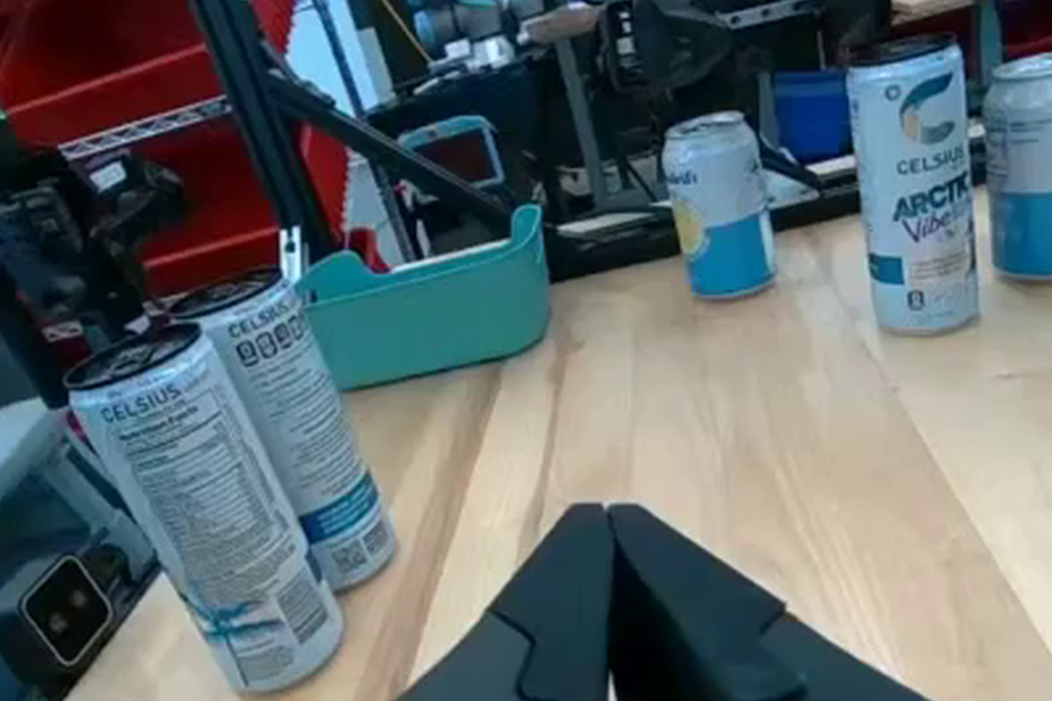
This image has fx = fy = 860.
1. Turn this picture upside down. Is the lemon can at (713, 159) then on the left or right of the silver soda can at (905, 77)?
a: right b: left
a
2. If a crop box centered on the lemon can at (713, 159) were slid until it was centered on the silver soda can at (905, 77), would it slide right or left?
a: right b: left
a
